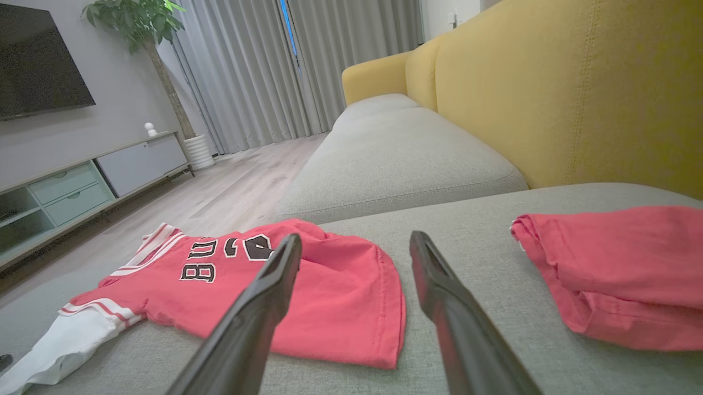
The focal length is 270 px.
**Question:** is the yellow backrest at (550, 83) further away than 90 centimetres from cam
a: Yes
b: No
**Answer:** b

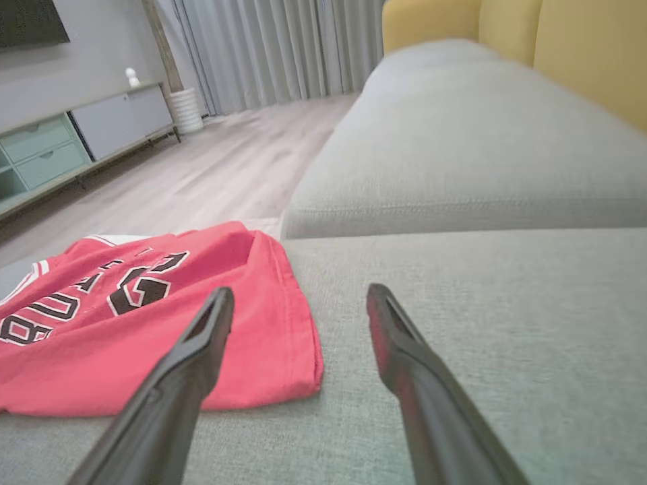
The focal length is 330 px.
**Question:** is the spot at pixel (463, 182) further away than 71 centimetres from cam
a: Yes
b: No
**Answer:** b

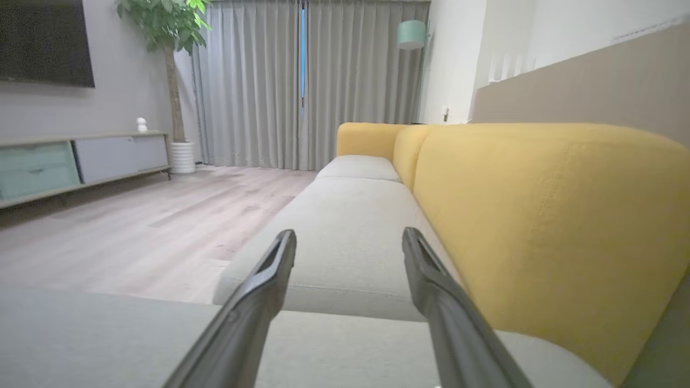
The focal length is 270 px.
**Question:** is the cabinet at (81, 162) further away than 320 centimetres from cam
a: No
b: Yes
**Answer:** a

